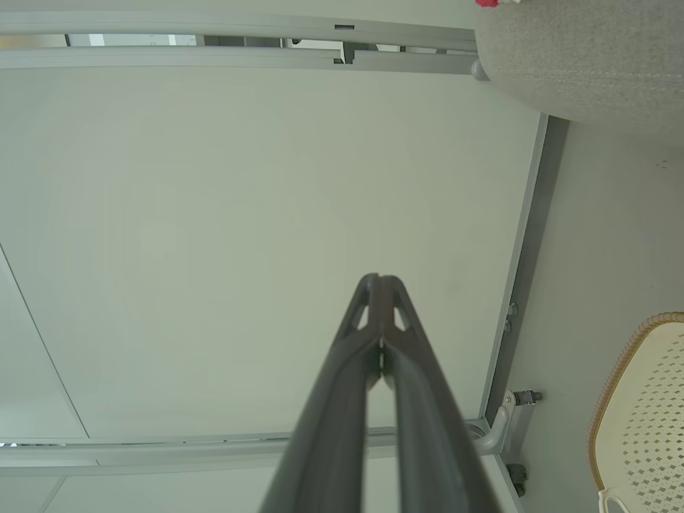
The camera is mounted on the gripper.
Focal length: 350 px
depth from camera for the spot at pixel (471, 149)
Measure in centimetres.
Depth: 71 cm.
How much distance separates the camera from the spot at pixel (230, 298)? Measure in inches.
34 in.
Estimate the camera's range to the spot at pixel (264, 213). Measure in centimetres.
The depth is 77 cm.
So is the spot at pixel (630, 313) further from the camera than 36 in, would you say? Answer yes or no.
No
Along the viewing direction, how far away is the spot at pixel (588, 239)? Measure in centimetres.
It's about 65 cm away.
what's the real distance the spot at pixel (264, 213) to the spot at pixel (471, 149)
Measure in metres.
Somewhere around 0.46 m.
